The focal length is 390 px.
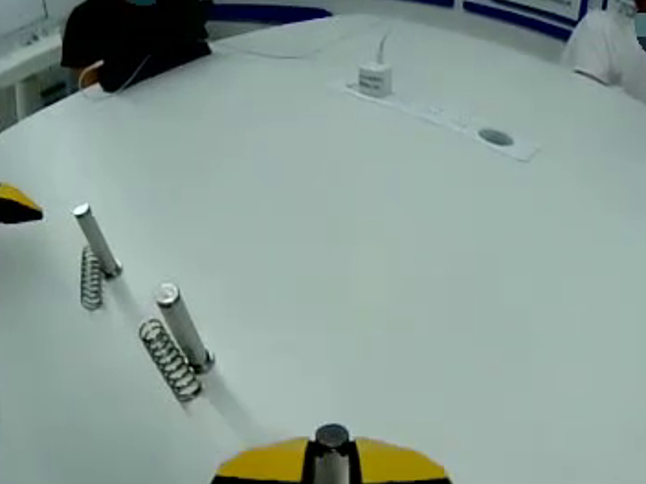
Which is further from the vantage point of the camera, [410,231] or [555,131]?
[555,131]

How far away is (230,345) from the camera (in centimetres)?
20.3

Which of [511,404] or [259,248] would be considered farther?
[259,248]

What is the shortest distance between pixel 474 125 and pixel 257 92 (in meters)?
0.28

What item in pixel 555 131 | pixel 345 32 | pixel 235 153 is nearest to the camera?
pixel 235 153

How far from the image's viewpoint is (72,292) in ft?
0.76

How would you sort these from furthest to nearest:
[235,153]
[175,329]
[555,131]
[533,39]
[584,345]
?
[533,39]
[555,131]
[235,153]
[584,345]
[175,329]

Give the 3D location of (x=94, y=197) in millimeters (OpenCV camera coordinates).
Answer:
(-217, -45, 321)

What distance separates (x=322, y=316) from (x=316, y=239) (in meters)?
0.07

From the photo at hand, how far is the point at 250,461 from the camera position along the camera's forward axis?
84mm

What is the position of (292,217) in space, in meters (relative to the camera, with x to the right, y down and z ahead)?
(-0.022, -0.018, 0.285)

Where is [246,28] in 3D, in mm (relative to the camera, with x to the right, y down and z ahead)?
(-712, -1986, 3158)

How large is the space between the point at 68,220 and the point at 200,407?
23.2 cm

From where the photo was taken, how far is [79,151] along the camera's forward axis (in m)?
0.40

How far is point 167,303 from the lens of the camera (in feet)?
0.51

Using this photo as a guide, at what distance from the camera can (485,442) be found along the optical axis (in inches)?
6.14

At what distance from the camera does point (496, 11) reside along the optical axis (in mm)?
1673

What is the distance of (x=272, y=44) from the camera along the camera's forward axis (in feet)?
2.35

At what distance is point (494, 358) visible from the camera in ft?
0.63

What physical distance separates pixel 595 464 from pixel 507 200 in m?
0.22

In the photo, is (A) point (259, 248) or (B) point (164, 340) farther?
(A) point (259, 248)

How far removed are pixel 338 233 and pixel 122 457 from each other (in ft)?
0.65
